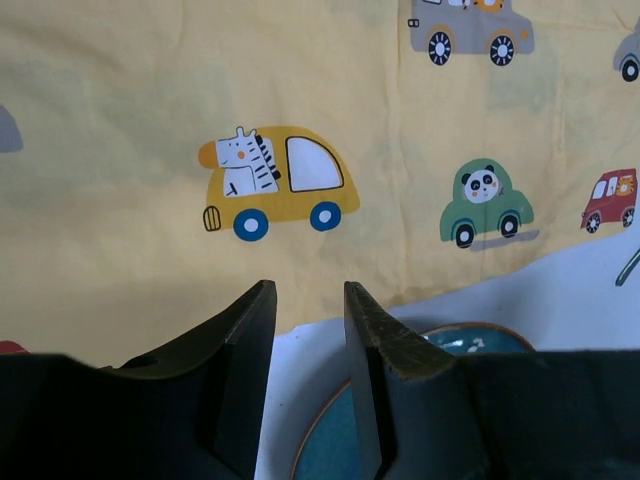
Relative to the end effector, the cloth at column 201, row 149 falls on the left.
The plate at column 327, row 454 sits 26 cm from the camera.
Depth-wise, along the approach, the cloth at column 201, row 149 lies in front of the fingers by 7 cm.
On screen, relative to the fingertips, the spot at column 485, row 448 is lower.
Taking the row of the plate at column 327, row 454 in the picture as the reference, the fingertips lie above it.
